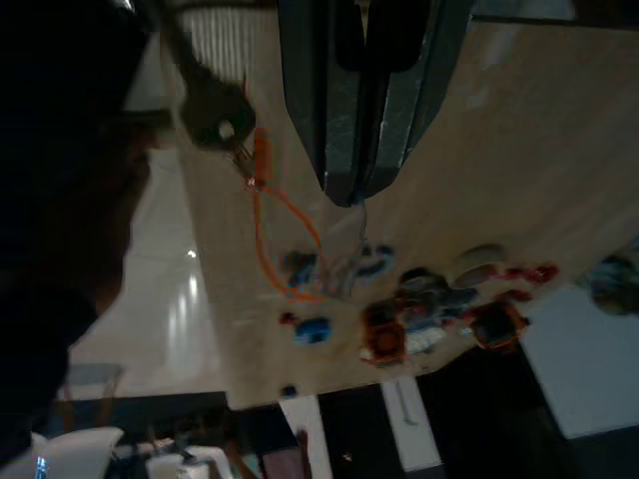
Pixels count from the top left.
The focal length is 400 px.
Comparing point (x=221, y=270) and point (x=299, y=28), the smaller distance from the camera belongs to point (x=299, y=28).
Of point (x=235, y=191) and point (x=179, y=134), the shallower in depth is point (x=179, y=134).
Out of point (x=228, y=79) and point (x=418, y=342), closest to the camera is point (x=228, y=79).
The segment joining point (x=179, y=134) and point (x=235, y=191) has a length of 3 inches.
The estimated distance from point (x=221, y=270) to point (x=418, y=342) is 23 inches.
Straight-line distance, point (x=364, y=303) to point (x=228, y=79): 18 inches.
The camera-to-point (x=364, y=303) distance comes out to 25 inches.
